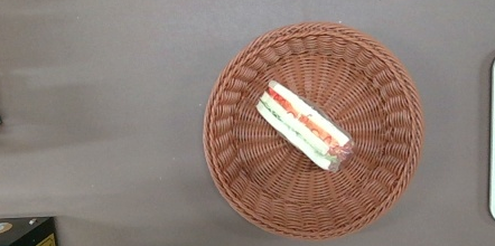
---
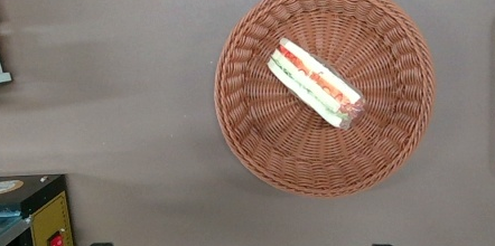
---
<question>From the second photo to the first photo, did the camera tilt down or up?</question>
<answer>up</answer>
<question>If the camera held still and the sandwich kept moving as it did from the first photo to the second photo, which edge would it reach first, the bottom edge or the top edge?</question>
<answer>the top edge</answer>
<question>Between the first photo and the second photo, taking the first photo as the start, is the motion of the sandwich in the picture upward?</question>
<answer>yes</answer>
